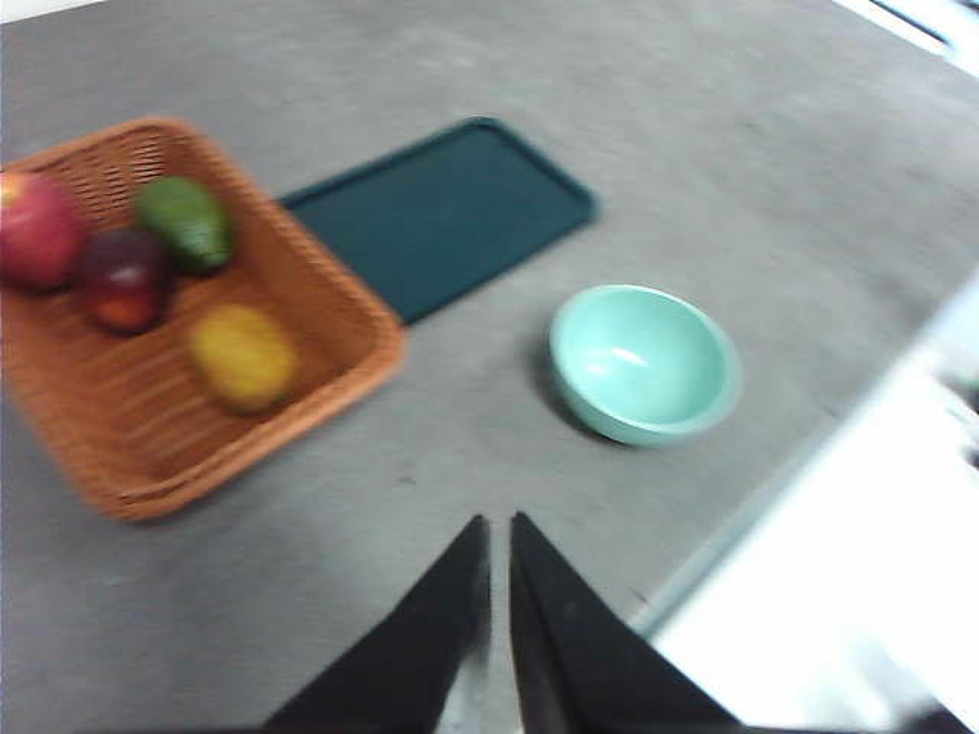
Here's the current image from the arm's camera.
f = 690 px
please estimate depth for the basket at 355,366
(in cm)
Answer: 45.1
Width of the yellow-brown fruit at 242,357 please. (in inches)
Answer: 2.1
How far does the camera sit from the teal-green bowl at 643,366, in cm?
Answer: 50.5
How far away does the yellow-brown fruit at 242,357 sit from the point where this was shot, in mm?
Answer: 415
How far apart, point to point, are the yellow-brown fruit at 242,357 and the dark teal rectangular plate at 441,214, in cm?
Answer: 23.6
